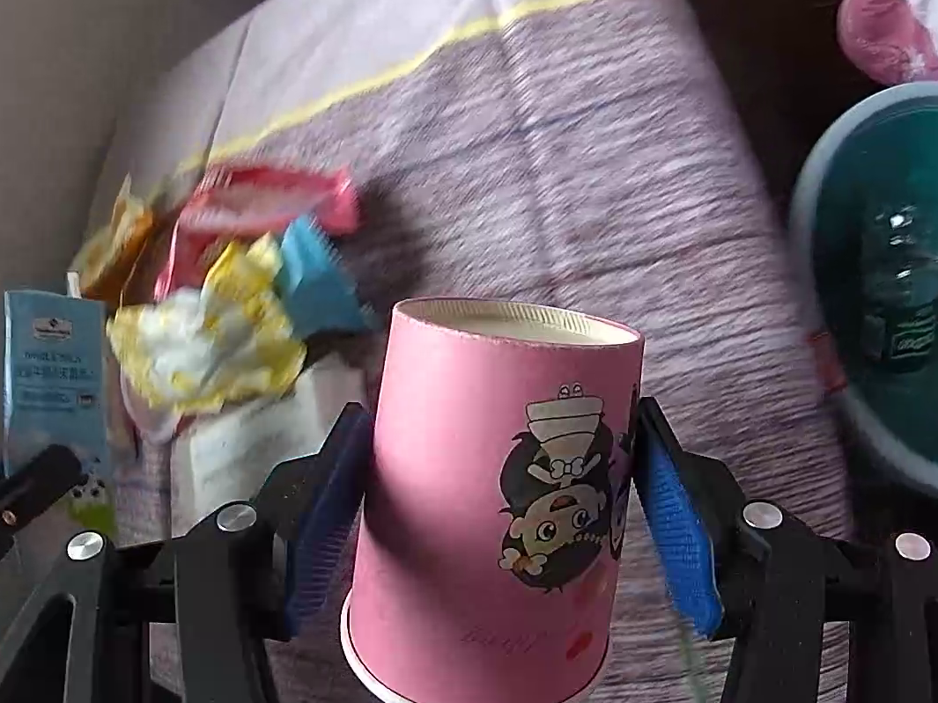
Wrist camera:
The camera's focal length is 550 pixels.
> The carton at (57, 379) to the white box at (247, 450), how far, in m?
0.097 meters
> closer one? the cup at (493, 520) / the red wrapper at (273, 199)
the cup
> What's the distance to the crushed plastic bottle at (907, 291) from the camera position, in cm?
29.5 centimeters
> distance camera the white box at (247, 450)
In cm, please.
22.5 centimeters
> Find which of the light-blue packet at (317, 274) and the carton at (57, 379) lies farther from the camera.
the light-blue packet
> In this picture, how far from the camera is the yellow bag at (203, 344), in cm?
22.9 centimeters
